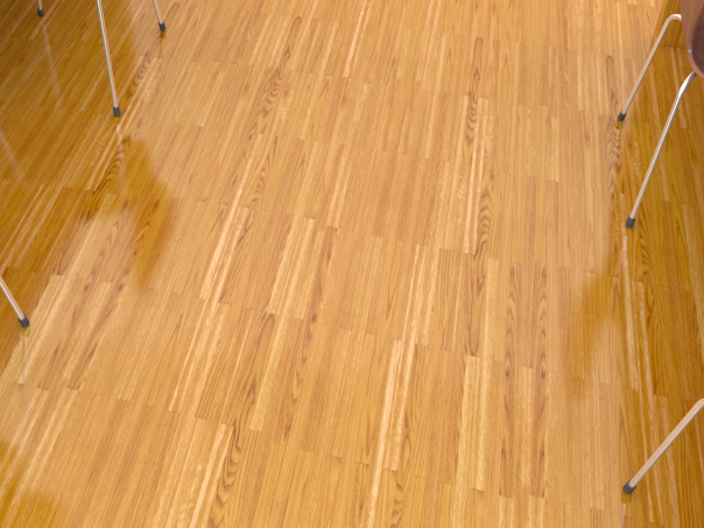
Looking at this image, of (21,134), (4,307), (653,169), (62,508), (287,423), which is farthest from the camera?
(21,134)

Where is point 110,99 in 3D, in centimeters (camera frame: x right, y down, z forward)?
(-63, -42, 263)

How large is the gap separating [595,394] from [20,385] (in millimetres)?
1107

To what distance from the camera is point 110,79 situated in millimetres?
2523

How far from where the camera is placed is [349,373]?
80.4 inches

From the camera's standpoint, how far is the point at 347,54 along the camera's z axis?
2.83 metres

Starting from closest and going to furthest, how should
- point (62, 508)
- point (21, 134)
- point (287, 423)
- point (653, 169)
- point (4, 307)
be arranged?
point (62, 508) < point (287, 423) < point (4, 307) < point (653, 169) < point (21, 134)

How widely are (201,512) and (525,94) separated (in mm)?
1458

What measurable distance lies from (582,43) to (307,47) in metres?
0.78

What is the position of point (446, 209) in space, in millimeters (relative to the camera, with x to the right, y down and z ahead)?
(219, -127, 2395)

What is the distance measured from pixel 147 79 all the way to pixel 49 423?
3.63ft

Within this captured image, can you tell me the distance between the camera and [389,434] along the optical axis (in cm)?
195

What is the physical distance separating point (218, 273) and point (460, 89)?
91cm

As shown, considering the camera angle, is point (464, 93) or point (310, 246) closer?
point (310, 246)

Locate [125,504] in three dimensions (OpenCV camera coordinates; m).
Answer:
(-0.39, 0.42, 1.81)

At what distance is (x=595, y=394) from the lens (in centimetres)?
204

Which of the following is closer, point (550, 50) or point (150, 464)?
point (150, 464)

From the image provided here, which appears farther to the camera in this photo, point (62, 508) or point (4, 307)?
point (4, 307)

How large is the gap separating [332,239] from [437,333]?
1.13 ft

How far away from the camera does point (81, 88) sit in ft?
8.74

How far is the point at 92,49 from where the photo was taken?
2.79 m

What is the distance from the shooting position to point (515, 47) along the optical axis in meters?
2.89

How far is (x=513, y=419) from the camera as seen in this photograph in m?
1.98
